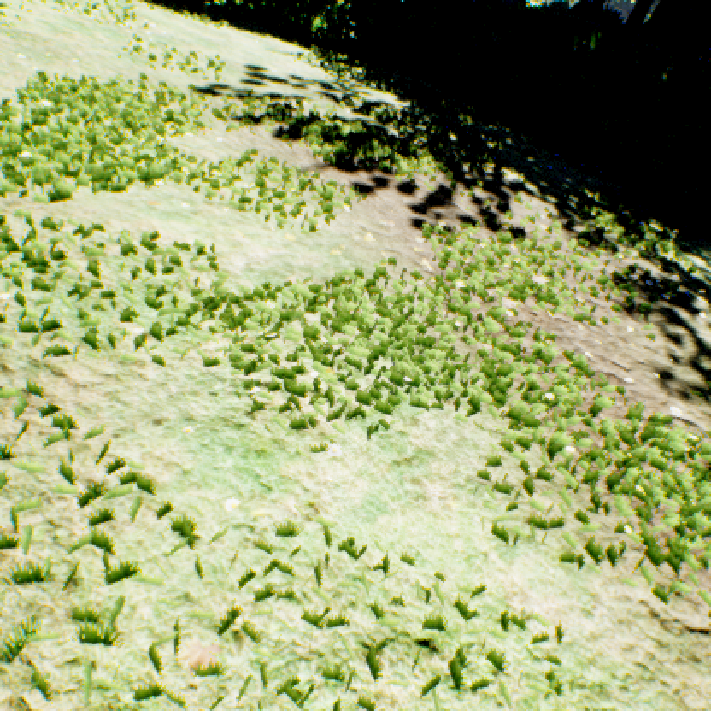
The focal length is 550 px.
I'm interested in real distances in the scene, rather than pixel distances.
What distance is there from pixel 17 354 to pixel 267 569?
170 cm

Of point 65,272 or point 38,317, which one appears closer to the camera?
point 38,317

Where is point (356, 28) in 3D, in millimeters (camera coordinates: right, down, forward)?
(92, -8787, 15211)

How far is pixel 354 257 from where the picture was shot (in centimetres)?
477

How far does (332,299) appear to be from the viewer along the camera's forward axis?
411 centimetres

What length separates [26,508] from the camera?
86.1 inches

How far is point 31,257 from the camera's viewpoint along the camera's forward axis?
3.36 metres

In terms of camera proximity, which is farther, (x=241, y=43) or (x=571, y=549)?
(x=241, y=43)

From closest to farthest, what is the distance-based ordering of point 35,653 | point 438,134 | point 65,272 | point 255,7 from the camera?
point 35,653 < point 65,272 < point 438,134 < point 255,7

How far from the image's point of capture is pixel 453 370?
3628mm

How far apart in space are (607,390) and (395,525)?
234 cm

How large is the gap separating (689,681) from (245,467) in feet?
7.20

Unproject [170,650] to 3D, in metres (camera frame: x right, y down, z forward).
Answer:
(-0.63, 1.02, 1.89)

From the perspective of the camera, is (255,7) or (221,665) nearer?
(221,665)

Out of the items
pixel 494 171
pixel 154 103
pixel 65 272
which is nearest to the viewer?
pixel 65 272

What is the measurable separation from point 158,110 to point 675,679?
7.18 meters

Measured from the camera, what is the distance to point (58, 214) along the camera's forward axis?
397 cm

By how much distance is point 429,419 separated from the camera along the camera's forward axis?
3.27 metres

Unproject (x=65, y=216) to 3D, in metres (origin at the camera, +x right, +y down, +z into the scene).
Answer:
(-1.98, -0.95, 3.98)

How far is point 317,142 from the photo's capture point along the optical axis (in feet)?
23.9

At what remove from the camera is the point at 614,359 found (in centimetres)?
453

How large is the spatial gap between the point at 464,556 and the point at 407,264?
2.94 meters

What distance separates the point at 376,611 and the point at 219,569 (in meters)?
0.65
